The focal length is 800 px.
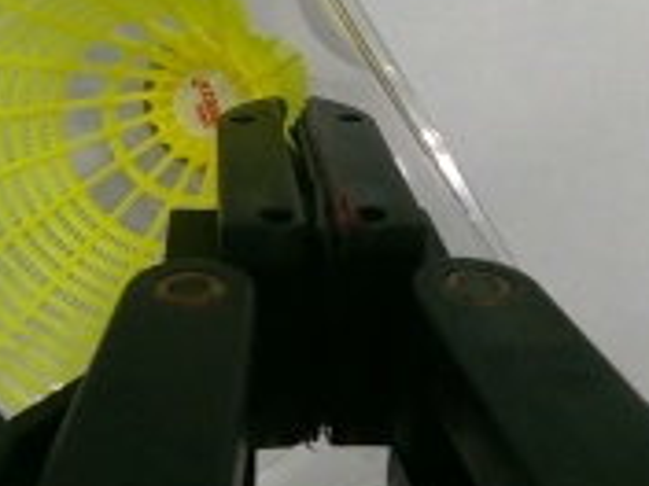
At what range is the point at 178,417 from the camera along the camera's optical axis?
63 millimetres

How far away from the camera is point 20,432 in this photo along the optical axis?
0.07 metres

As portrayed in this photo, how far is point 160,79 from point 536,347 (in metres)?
0.11

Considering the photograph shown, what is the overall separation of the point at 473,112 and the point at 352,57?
35 mm

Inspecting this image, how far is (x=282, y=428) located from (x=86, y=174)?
91 mm

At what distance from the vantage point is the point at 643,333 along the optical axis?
232 millimetres

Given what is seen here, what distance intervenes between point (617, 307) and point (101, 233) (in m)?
0.14

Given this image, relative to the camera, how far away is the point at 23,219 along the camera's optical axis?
0.515ft

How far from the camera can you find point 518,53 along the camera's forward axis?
0.20 metres

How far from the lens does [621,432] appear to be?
64 mm

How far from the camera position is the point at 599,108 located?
0.689ft

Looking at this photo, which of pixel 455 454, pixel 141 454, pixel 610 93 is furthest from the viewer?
pixel 610 93

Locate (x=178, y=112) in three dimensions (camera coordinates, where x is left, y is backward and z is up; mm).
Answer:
(31, -166, 28)

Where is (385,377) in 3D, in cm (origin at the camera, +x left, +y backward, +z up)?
(-0.7, -9.1, -1.5)

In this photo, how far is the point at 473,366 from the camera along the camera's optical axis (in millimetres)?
71

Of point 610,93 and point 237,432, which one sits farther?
point 610,93

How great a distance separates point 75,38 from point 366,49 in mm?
68

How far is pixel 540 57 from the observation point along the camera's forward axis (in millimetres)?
201

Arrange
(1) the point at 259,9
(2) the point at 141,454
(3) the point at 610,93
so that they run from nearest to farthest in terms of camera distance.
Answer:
1. (2) the point at 141,454
2. (1) the point at 259,9
3. (3) the point at 610,93

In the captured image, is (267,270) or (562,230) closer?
(267,270)

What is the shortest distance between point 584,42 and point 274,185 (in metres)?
0.14

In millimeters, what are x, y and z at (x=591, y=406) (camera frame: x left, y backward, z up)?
(-21, -66, -13)

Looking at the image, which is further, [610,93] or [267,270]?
[610,93]
